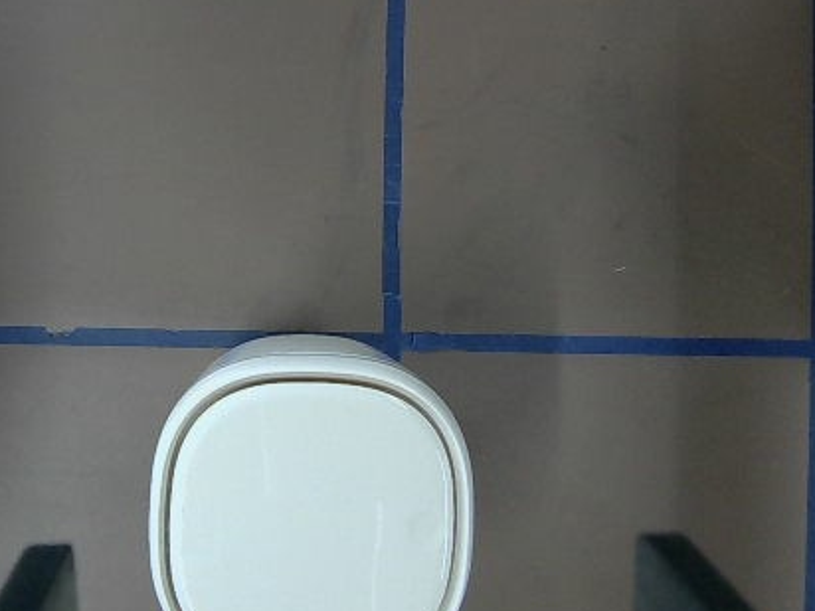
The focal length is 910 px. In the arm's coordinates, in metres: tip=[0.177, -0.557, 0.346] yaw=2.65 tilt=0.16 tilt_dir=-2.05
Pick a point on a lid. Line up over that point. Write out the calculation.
Lid: at (309, 499)
Going straight down, the gripper lands at: (315, 408)
Gap right in the image ~ -0.003 m
Gap up in the image ~ -0.038 m
Image right, in the arm's axes = (cos(yaw), sin(yaw)) = (cos(2.65), sin(2.65)) = (-0.882, 0.472)
Image up, in the arm's axes = (-sin(yaw), cos(yaw)) = (-0.472, -0.882)
Move = gap right * image right + gap up * image up = -0.003 * (-0.882, 0.472) + (-0.038) * (-0.472, -0.882) = (0.021, 0.032) m
Target = tip + move = (0.177, -0.557) + (0.021, 0.032) = (0.198, -0.525) m
Distance to move = sqrt(0.021**2 + 0.032**2) = 0.038 m
Lined up already (within 0.02 m)? 0.038 >= 0.02, so no
